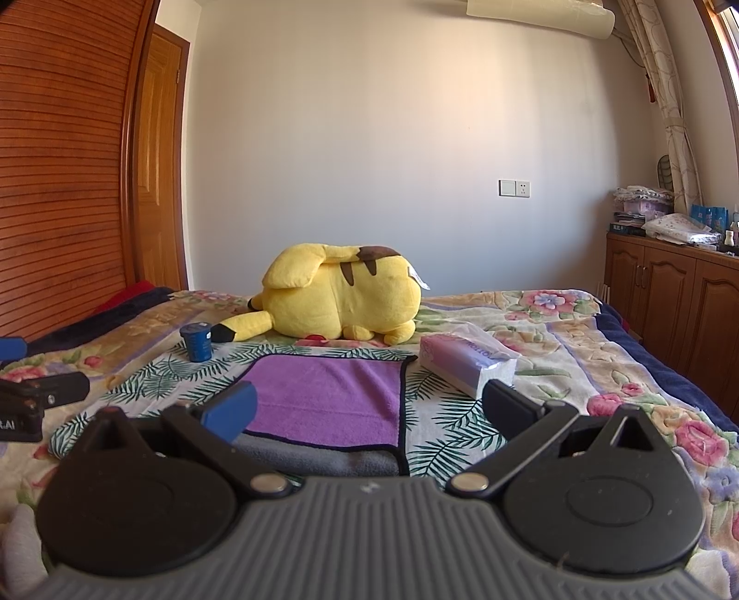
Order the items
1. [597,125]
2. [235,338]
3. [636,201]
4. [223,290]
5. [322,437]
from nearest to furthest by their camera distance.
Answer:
[322,437]
[235,338]
[636,201]
[597,125]
[223,290]

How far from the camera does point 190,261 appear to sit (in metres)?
1.905

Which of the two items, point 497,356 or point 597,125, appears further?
point 597,125

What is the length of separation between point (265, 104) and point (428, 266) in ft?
4.193

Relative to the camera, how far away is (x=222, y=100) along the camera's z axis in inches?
63.94

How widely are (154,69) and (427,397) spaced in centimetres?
212.1

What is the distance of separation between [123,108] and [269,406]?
3.386 ft

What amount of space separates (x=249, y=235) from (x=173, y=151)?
72.7 cm

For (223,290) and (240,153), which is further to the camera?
(223,290)

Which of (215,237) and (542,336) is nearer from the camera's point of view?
(542,336)

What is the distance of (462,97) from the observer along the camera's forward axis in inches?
58.61

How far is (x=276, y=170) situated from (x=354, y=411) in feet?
5.235

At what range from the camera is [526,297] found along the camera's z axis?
97.2cm

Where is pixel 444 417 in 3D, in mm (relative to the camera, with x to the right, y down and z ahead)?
(99, 156, 436)

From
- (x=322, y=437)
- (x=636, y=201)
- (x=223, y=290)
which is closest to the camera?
(x=322, y=437)

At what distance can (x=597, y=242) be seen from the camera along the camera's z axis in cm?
154.9

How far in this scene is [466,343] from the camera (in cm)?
53.3

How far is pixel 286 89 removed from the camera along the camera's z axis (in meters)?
1.579

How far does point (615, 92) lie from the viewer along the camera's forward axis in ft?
4.264

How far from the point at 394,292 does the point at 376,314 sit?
0.062 meters

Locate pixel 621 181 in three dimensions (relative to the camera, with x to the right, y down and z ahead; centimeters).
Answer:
(138.8, -66.9, 143.4)

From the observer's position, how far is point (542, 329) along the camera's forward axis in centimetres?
78.5

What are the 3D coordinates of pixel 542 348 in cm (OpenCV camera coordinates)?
(37.2, 10.1, 67.5)
